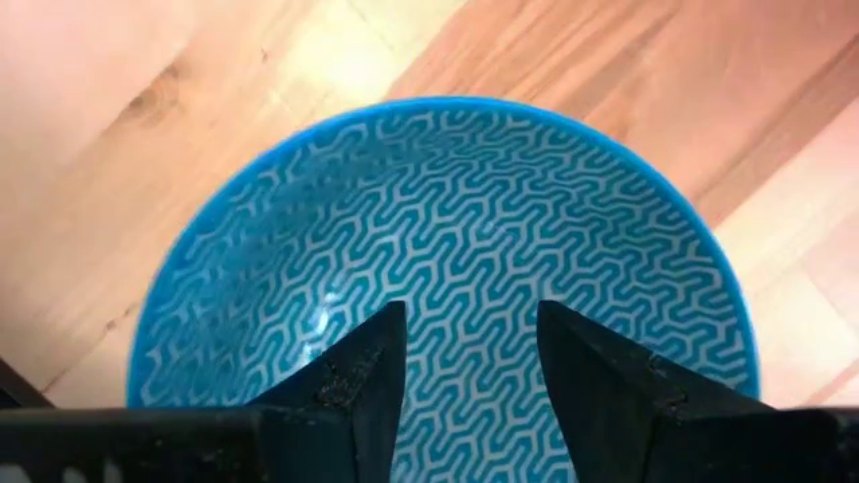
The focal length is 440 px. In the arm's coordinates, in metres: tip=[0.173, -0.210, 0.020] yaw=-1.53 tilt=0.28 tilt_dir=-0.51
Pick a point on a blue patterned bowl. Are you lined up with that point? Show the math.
Blue patterned bowl: pixel (443, 255)
Spot straight below the gripper: (447, 291)
Gap right in the image ~ -0.002 m
Gap up in the image ~ 0.012 m
Image right, in the arm's axes = (cos(yaw), sin(yaw)) = (cos(-1.53), sin(-1.53)) = (0.041, -0.999)
Image up, in the arm's axes = (-sin(yaw), cos(yaw)) = (0.999, 0.041)
Move = gap right * image right + gap up * image up = -0.002 * (0.041, -0.999) + 0.012 * (0.999, 0.041) = (0.012, 0.002) m
Target = tip + move = (0.173, -0.210) + (0.012, 0.002) = (0.185, -0.208) m
Distance to move = sqrt(0.012**2 + 0.002**2) = 0.012 m
Lined up (within 0.02 m)? 0.012 < 0.02, so yes
